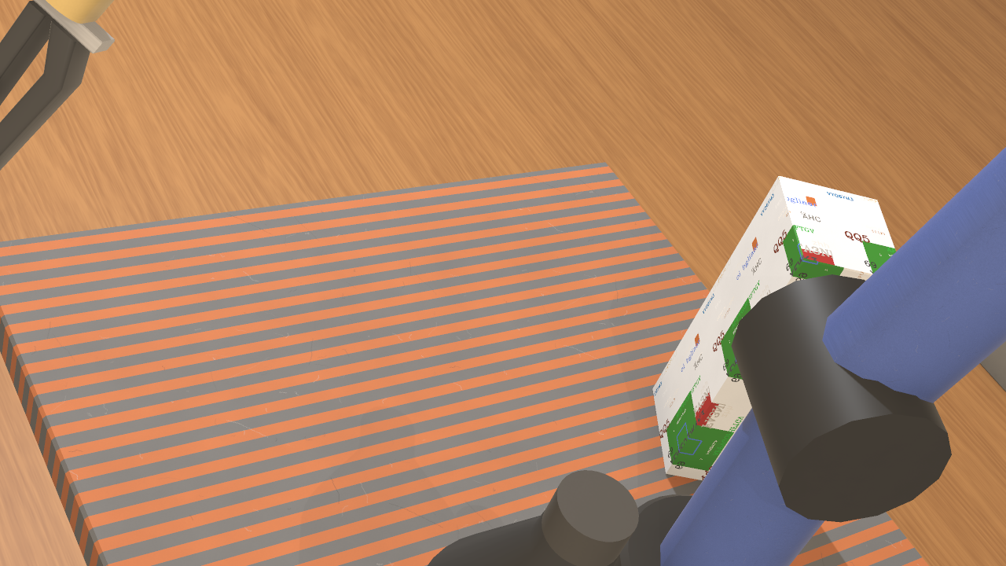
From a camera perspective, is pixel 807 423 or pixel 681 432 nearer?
pixel 807 423

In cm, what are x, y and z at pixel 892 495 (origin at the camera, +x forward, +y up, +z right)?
(71.8, -11.1, 20.4)

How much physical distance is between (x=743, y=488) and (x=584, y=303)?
11.94 inches

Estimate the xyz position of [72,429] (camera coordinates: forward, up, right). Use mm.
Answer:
(804, -86, -252)

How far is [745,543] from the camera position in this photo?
76.8cm

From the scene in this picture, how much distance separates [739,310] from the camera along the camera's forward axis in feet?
2.850

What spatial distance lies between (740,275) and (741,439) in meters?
0.155

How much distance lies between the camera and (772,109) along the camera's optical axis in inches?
110.10

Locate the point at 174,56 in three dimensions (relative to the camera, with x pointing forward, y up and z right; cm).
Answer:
(229.3, 37.9, -55.0)

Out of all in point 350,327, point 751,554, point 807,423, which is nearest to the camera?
point 807,423

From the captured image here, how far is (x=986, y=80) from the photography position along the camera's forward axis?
3208mm

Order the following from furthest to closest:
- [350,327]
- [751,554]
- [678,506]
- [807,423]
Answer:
1. [350,327]
2. [678,506]
3. [751,554]
4. [807,423]

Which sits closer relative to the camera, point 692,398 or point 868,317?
point 868,317

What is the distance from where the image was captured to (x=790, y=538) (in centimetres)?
76.2

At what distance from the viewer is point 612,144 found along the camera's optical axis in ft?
8.275

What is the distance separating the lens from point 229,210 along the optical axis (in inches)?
81.43

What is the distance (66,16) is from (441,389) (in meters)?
0.463

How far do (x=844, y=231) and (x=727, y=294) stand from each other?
0.310ft

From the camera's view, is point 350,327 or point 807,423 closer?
point 807,423

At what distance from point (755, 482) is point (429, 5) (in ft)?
6.705

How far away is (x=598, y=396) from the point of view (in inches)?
37.98

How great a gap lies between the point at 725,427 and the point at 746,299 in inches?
3.63

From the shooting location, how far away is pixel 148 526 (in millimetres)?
773
